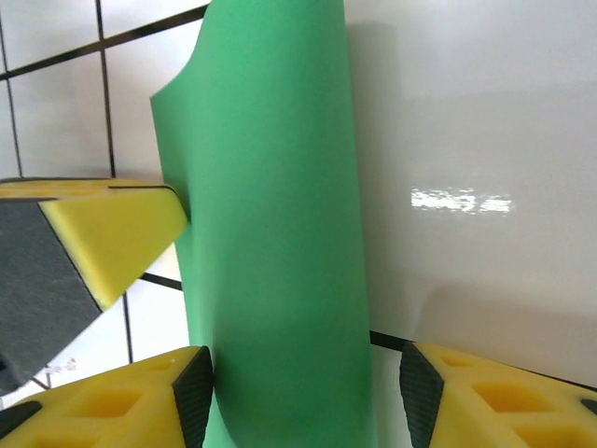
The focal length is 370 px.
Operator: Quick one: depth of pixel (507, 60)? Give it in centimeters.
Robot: Around 7.9 cm.
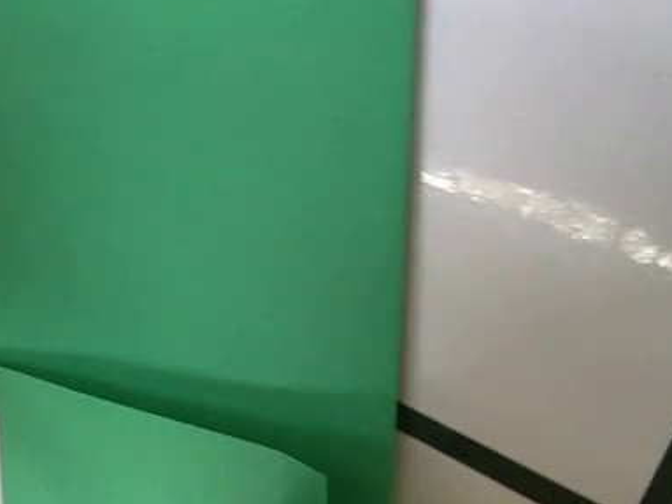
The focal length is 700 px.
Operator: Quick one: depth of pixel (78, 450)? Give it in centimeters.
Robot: Around 13.2 cm.
